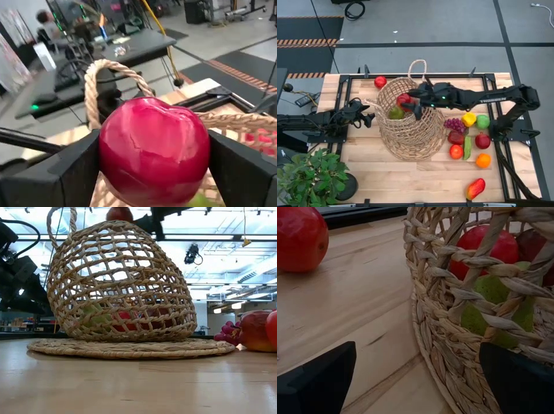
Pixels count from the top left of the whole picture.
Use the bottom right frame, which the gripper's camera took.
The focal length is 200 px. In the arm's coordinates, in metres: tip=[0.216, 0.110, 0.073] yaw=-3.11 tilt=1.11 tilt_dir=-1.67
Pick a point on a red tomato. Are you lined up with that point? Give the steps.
Red tomato: at (284, 237)
Going straight down, the gripper lands at: (391, 405)
Offset right in the picture ~ -0.130 m
Offset up in the picture ~ 0.137 m
Picture right, in the arm's axes = (cos(yaw), sin(yaw)) = (cos(-3.11), sin(-3.11)) = (-1.000, -0.032)
Picture up, in the arm's axes = (-sin(yaw), cos(yaw)) = (0.032, -1.000)
Move = offset right * picture right + offset up * picture up = -0.130 * (-1.000, -0.032) + 0.137 * (0.032, -1.000) = (0.134, -0.133) m
New position = tip + move = (0.216, 0.110) + (0.134, -0.133) = (0.350, -0.023) m
Distance to move = sqrt(0.134**2 + (-0.133)**2) = 0.189 m
Lined up (within 0.02 m)? 0.189 >= 0.02, so no
